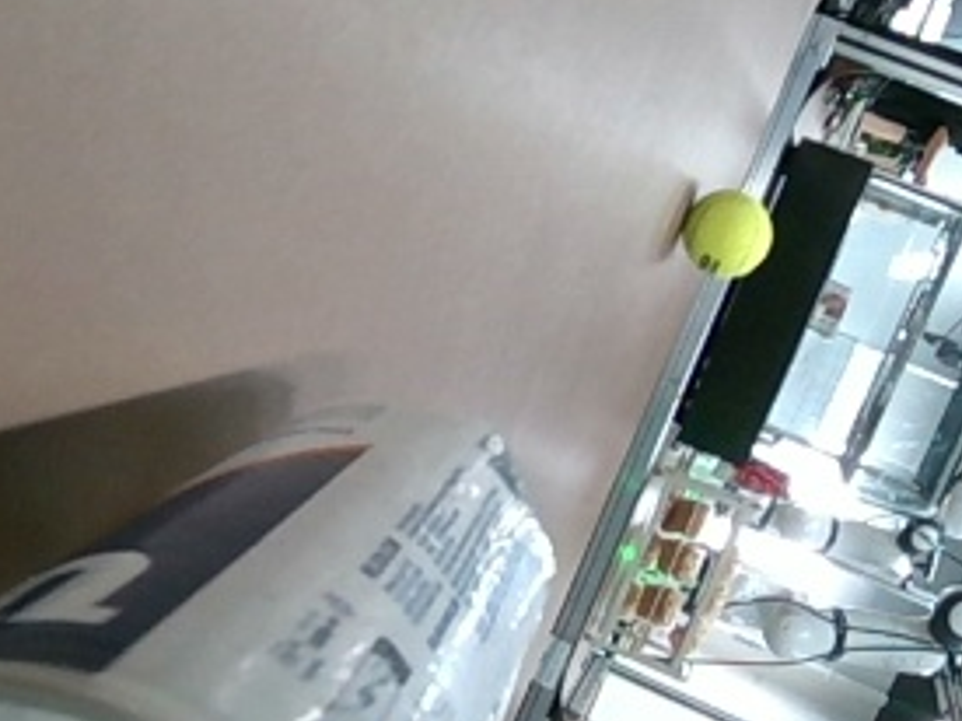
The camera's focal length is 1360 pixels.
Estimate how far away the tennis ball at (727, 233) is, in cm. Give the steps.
Physical span: about 6.2 cm
Opposite edges: (697, 264), (757, 204)
Apparent span = sqrt((757 - 697)^2 + (264 - 204)^2) = 85 px
Distance from the camera = focal length * physical span / apparent span = 1360 * 6.2 / 85 = 99.2 cm
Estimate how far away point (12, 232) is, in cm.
18.3
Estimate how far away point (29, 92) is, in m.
0.173
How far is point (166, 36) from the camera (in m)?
0.200
